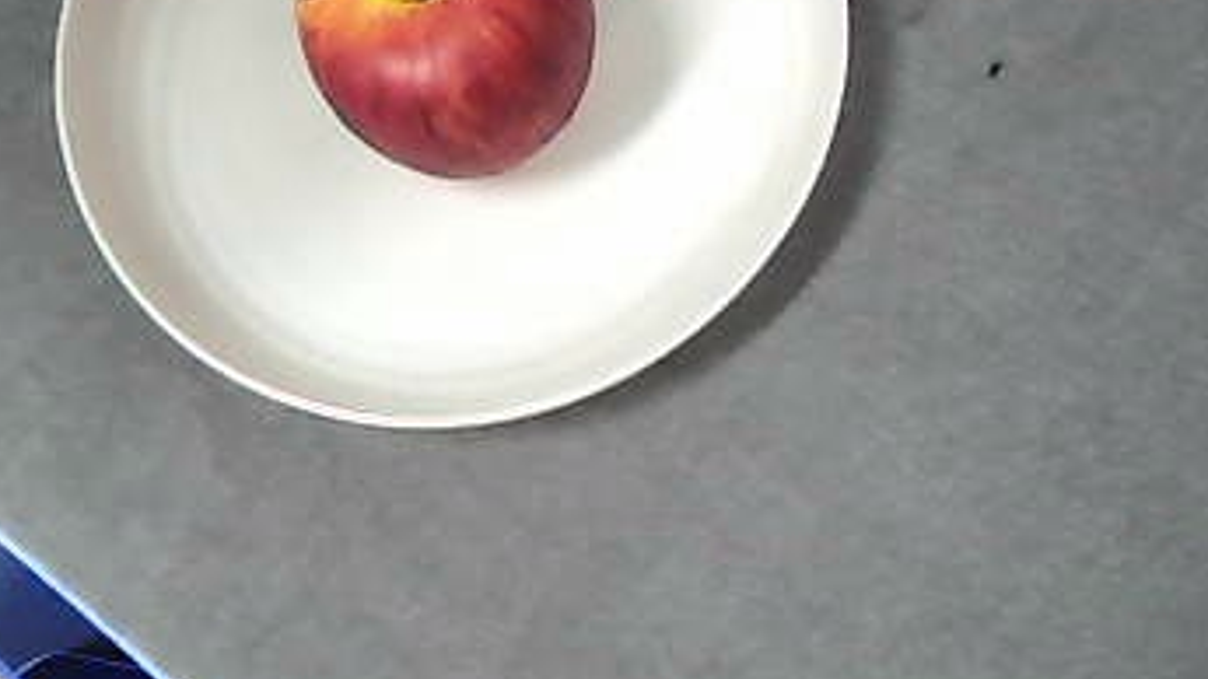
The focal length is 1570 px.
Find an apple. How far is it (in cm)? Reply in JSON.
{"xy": [449, 8], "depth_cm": 35.8}
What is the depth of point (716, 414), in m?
0.397
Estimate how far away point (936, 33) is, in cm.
40.9
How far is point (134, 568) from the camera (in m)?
0.404
